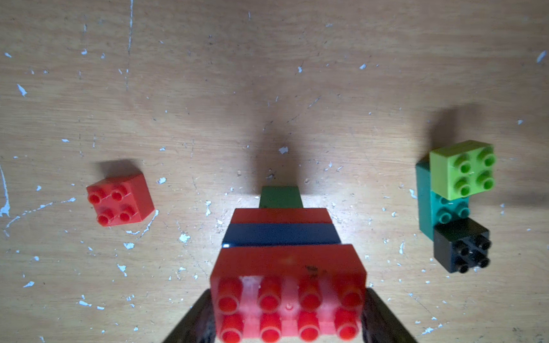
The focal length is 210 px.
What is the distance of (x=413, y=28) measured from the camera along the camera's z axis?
15.0 cm

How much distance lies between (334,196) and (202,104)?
0.420 ft

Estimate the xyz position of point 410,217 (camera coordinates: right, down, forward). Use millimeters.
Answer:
(128, 41, 195)

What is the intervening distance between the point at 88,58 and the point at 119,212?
103 millimetres

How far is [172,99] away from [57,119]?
86mm

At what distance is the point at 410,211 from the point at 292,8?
0.184 metres

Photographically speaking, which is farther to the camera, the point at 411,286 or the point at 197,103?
the point at 411,286

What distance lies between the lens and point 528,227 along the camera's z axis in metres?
0.200

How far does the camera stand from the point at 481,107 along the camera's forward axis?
166 mm

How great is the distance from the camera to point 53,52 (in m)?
0.154

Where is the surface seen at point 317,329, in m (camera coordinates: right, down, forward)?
(0.017, 0.058, 0.083)

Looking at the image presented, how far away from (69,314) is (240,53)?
288 mm

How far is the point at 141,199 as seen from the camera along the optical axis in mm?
174

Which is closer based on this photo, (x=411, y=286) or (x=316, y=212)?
(x=316, y=212)

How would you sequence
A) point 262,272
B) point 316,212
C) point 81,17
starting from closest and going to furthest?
1. point 262,272
2. point 316,212
3. point 81,17

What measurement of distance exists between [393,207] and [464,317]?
0.174 metres

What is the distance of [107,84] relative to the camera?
160mm

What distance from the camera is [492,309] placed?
0.760 ft

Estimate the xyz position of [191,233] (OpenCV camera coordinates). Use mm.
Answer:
(-74, 53, 196)

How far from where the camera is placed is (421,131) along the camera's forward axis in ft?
0.562

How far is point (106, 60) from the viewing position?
15.5 cm

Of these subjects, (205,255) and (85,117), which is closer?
(85,117)

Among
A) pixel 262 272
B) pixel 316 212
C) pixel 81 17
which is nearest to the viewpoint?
pixel 262 272
